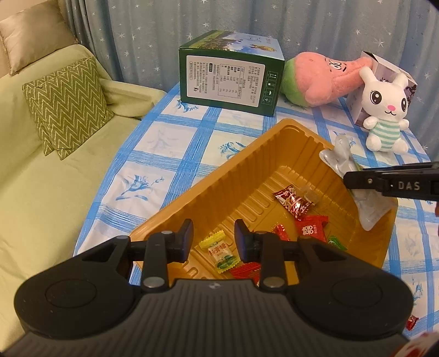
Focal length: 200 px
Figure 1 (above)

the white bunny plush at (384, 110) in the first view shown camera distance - 0.30 m
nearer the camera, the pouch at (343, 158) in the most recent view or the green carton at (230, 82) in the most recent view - The pouch
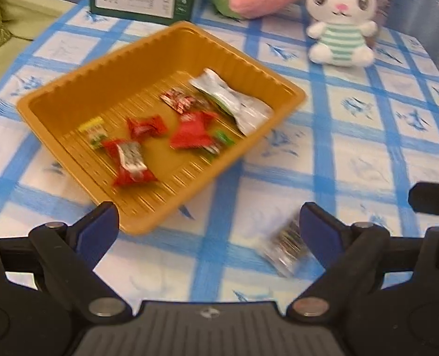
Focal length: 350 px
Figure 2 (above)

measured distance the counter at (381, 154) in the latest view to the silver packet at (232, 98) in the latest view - 0.23 m
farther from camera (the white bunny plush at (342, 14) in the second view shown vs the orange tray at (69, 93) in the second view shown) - The white bunny plush
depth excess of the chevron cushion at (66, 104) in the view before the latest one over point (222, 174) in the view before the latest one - 0.49 m
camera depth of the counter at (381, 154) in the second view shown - 0.45 m
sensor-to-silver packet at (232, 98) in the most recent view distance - 0.44 m
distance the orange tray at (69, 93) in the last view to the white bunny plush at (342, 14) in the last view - 0.44 m
